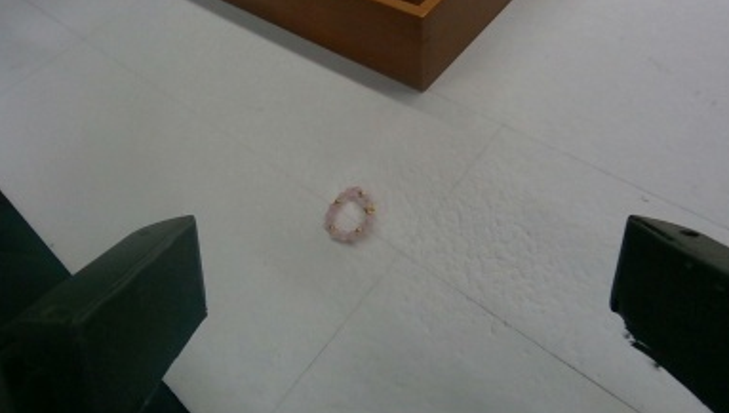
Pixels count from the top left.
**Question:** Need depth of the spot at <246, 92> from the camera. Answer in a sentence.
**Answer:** Measured from the camera, the spot at <246, 92> is 26.1 cm away.

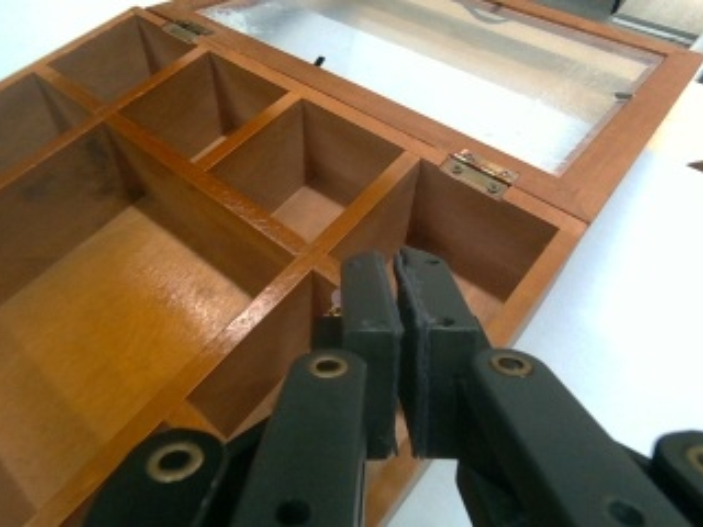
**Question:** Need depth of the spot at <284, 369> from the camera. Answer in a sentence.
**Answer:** Measured from the camera, the spot at <284, 369> is 18.3 cm away.

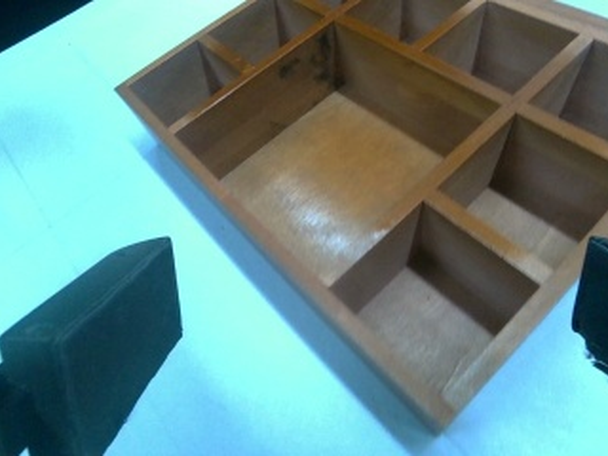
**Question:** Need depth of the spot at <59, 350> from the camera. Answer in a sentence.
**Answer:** Measured from the camera, the spot at <59, 350> is 5.8 cm away.

